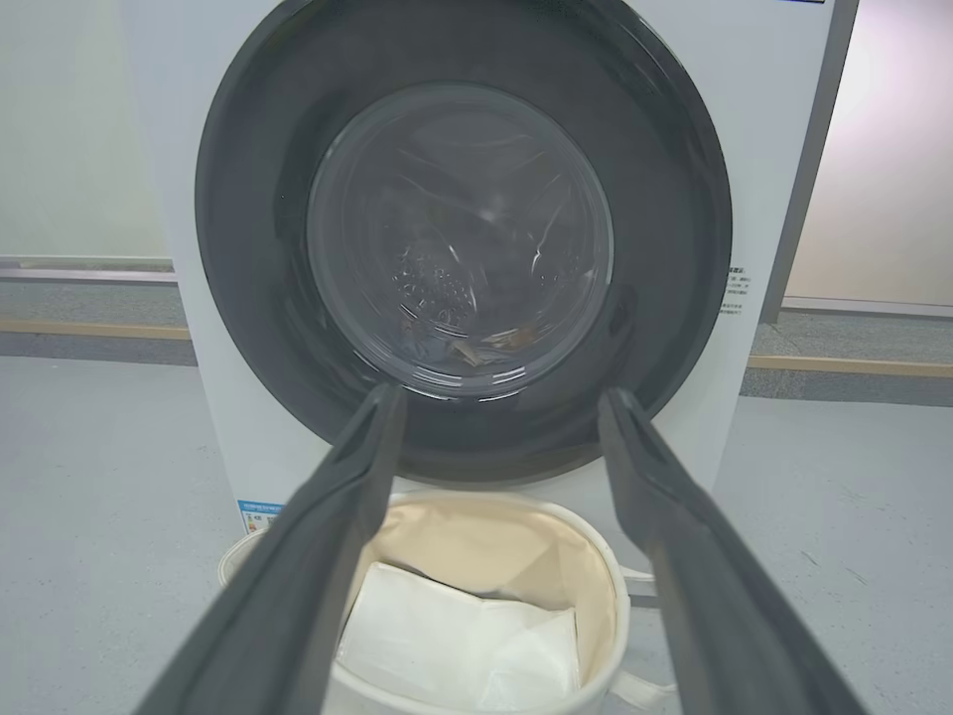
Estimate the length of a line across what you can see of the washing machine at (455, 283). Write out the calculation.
True size ~ 59.6 cm
Edge pixels: (179, 283), (766, 283)
Size in pixels = 766 - 179 = 587 px
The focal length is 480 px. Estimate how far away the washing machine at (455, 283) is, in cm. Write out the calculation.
Distance from the camera = focal length * true size / size in pixels = 480 * 59.6 / 587 = 48.7 cm
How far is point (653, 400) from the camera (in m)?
0.475
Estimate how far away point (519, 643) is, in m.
0.522
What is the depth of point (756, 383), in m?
1.241
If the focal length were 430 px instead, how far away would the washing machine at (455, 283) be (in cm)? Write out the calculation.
Distance from the camera = focal length * true size / size in pixels = 430 * 59.6 / 587 = 43.7 cm
